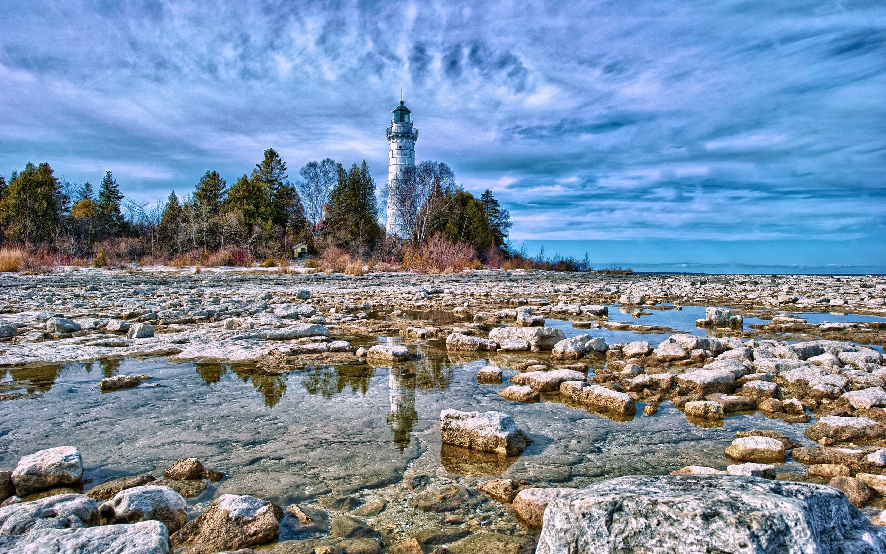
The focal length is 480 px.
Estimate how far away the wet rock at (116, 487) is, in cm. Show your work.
Endpoints: (90, 496), (150, 474)
Physical size: about 23.3 cm
Size in pixels = sqrt((150 - 90)^2 + (496 - 474)^2) = 64 px
Depth = focal length * physical size / size in pixels = 480 * 23.3 / 64 = 174.8 cm
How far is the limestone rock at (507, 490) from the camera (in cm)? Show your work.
Endpoints: (476, 486), (532, 486)
Physical size: about 20.9 cm
Size in pixels = 532 - 476 = 56 px
Depth = focal length * physical size / size in pixels = 480 * 20.9 / 56 = 179.1 cm
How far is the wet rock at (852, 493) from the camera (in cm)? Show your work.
Endpoints: (835, 476), (867, 503)
Physical size: about 14.4 cm
Size in pixels = sqrt((867 - 835)^2 + (503 - 476)^2) = 42 px
Depth = focal length * physical size / size in pixels = 480 * 14.4 / 42 = 164.6 cm
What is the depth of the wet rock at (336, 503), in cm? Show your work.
Endpoints: (318, 501), (358, 502)
Physical size: about 14.5 cm
Size in pixels = sqrt((358 - 318)^2 + (502 - 501)^2) = 40 px
Depth = focal length * physical size / size in pixels = 480 * 14.5 / 40 = 174.0 cm
